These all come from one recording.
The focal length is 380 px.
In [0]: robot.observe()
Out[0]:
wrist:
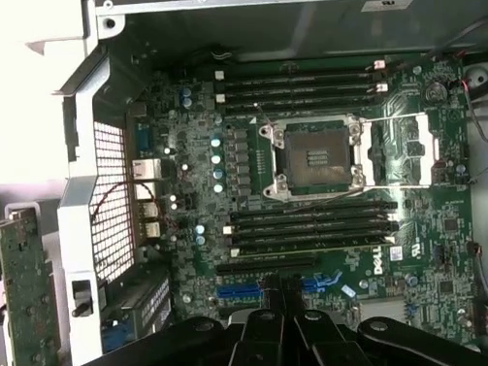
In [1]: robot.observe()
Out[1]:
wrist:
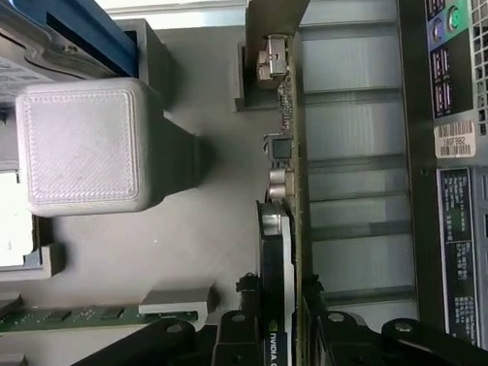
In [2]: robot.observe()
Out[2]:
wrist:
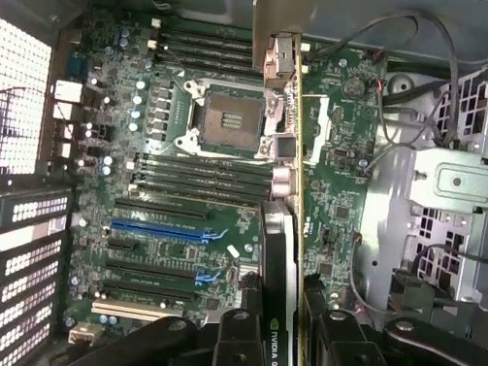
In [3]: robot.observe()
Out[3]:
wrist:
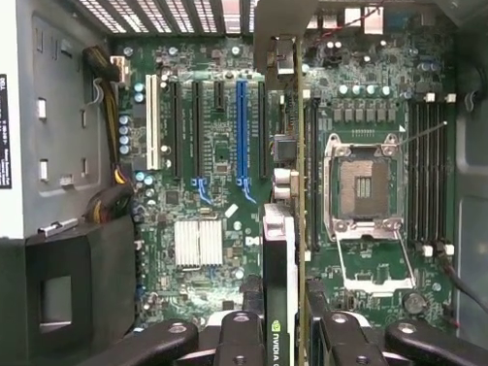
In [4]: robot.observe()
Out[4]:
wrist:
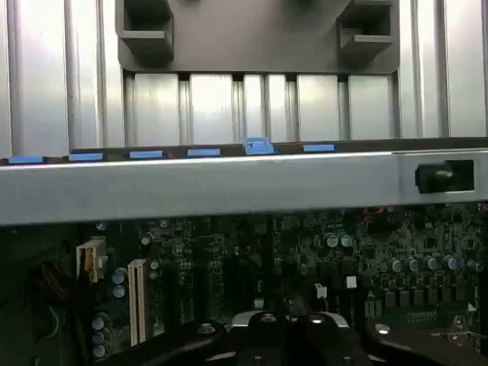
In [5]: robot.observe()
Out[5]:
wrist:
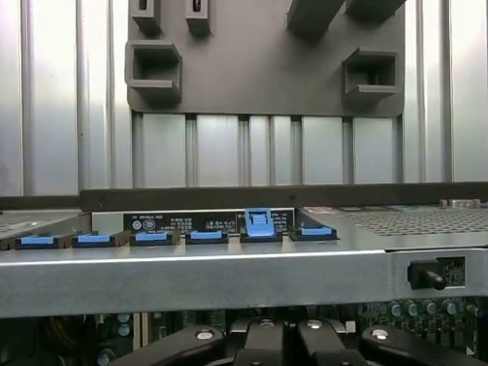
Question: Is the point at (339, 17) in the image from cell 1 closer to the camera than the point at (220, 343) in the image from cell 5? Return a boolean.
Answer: false

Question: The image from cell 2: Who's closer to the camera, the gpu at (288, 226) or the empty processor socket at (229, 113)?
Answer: the gpu

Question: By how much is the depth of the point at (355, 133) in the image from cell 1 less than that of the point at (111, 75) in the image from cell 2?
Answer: 0.151 metres

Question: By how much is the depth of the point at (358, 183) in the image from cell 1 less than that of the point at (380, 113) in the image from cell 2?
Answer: 0.128 metres

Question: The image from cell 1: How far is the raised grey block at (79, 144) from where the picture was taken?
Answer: approximately 0.080 metres

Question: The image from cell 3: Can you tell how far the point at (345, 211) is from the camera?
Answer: approximately 0.360 metres

